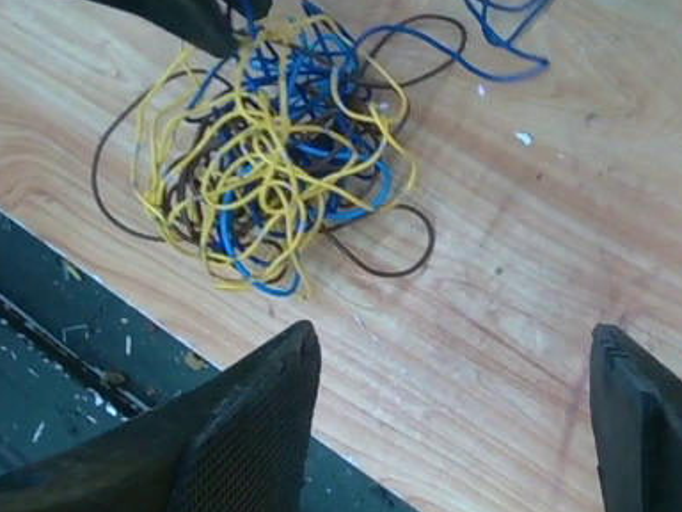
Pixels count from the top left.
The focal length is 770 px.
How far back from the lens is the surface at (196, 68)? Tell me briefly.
It's roughly 34.5 cm from the lens.
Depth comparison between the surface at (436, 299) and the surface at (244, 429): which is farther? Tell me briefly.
The surface at (436, 299).
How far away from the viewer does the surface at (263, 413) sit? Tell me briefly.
About 11.3 cm.
